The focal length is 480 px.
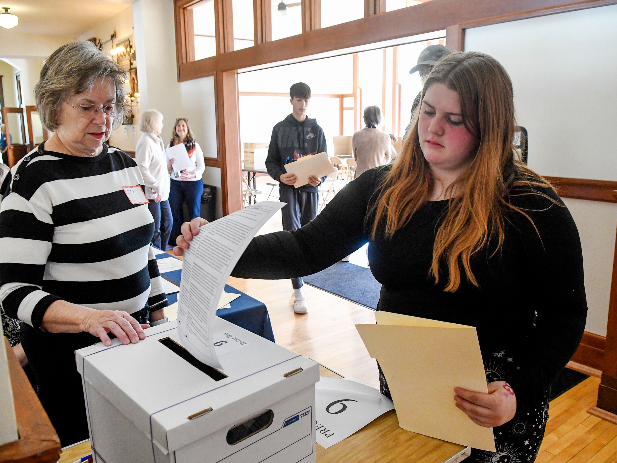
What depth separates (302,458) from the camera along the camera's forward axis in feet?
2.41

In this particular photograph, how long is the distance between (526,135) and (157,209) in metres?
3.75

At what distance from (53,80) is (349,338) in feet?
8.56

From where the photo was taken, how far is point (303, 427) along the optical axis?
730 millimetres

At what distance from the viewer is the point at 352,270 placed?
503cm

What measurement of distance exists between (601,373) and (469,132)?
238 centimetres

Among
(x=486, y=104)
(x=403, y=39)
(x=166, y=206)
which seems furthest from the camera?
(x=166, y=206)

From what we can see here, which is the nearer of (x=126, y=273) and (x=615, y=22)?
(x=126, y=273)

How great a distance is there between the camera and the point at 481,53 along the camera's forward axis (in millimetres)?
1031

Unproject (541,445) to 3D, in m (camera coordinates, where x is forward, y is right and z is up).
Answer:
(2.23, 1.07, -0.99)

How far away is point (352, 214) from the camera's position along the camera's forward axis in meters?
1.16

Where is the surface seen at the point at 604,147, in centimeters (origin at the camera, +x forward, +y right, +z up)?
(265, 162, 46)

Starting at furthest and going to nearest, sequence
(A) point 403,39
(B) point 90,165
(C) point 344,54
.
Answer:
(C) point 344,54
(A) point 403,39
(B) point 90,165

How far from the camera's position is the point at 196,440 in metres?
0.60

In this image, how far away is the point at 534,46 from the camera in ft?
9.34

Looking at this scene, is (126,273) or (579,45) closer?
(126,273)

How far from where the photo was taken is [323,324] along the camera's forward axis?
3613 mm

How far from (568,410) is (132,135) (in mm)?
7242

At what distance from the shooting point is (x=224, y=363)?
2.42 feet

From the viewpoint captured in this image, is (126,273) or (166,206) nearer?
(126,273)

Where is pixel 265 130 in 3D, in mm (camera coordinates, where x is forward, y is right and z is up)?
(12267, -1100, 2582)

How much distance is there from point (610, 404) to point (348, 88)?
11.5 metres

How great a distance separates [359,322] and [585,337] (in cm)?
152
